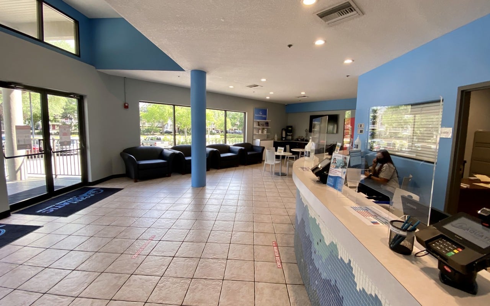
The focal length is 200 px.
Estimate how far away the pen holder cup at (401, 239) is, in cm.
89.8
